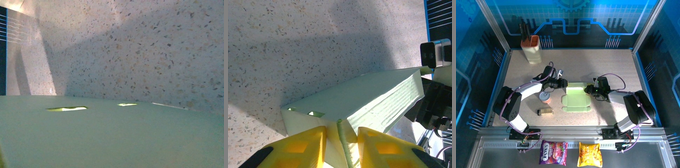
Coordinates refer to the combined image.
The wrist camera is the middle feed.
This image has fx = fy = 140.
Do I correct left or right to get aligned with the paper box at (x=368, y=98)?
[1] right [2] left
1
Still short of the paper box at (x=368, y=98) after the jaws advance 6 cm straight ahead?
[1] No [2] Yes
1
